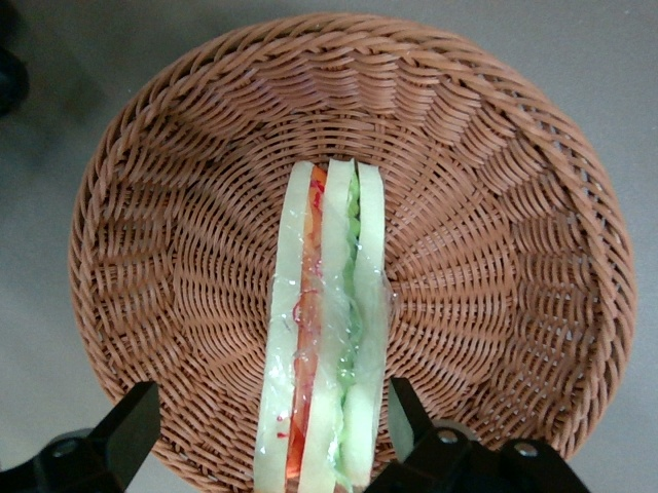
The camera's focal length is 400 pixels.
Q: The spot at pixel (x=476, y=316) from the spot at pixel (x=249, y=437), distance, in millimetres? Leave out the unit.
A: 173
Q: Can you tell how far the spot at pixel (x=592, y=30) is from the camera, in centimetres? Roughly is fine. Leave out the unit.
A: 20
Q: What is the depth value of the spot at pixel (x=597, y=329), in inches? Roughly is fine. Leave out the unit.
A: 7
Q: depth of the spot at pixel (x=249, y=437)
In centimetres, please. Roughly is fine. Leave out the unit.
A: 27
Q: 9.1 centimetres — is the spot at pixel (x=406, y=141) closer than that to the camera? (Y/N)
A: N.
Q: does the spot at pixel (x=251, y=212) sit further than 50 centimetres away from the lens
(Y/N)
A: N.
